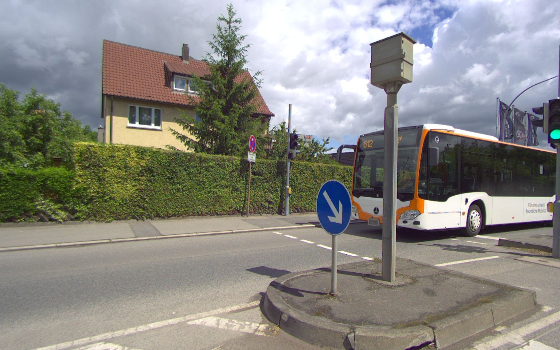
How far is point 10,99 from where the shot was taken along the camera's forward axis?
875 cm

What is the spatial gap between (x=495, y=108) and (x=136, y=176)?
1047 inches

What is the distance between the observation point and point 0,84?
8.02 metres

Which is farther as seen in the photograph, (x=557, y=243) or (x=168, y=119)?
(x=168, y=119)

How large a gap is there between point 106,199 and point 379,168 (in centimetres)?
804

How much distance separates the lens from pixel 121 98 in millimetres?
20633

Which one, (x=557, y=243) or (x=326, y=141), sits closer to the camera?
(x=557, y=243)

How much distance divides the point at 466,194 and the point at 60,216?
37.5 feet

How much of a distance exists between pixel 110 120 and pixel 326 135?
16564mm

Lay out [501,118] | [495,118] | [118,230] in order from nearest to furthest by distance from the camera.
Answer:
[118,230], [501,118], [495,118]

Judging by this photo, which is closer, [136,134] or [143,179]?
[143,179]

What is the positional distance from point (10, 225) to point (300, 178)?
9200 mm

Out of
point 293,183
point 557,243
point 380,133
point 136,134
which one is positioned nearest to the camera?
point 380,133

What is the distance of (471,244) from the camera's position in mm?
7399

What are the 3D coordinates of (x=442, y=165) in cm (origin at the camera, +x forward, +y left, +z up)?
(880, -465, 24)

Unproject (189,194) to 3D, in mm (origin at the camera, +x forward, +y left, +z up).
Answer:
(10195, 3013, -636)

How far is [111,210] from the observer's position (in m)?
9.02

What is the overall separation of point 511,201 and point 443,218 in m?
3.91

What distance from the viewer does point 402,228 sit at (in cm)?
967

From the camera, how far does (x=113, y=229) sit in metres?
7.97

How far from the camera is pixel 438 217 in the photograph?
813 cm

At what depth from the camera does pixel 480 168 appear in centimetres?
1225

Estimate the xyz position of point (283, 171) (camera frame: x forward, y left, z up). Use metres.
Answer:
(12.30, -0.14, 0.12)
